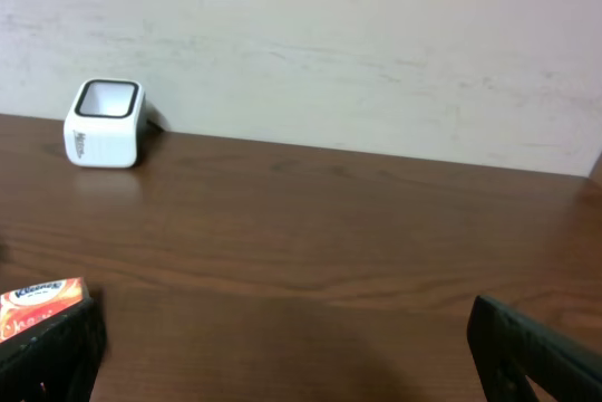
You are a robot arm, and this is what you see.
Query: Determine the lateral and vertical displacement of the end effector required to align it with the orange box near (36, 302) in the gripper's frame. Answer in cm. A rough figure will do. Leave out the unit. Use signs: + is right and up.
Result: -17, -10
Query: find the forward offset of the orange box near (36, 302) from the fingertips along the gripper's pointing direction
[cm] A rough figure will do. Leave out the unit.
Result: 12
